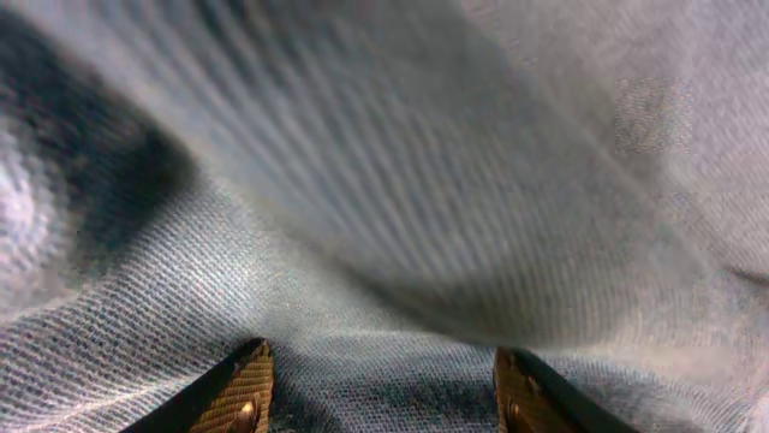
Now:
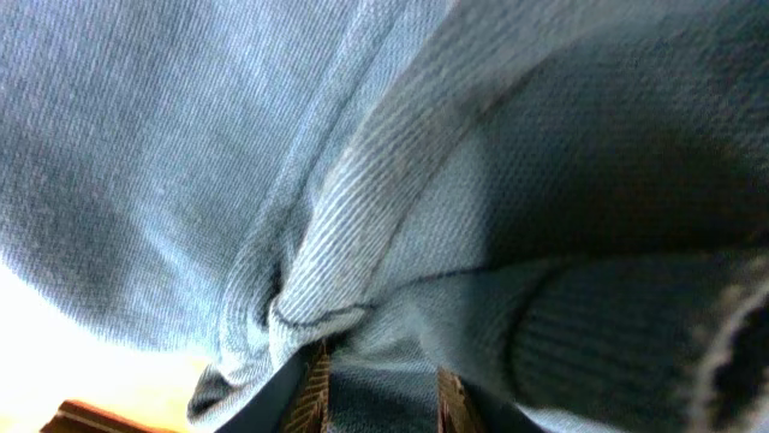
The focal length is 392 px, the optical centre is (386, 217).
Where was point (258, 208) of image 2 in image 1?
out of view
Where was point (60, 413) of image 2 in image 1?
out of view
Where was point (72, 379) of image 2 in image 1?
out of view
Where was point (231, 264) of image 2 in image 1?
out of view
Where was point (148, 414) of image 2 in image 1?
out of view
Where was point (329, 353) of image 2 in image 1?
on the gripper
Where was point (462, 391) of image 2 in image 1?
on the gripper
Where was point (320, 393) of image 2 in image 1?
on the gripper
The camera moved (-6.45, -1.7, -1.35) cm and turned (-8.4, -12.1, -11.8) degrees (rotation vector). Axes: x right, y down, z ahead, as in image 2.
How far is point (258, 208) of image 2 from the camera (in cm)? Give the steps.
Same point in image 1: out of view, so can't triangulate
Depth ≈ 9.2 cm
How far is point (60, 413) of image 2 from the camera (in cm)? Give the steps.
Same point in image 1: out of view, so can't triangulate
Depth ≈ 23.7 cm
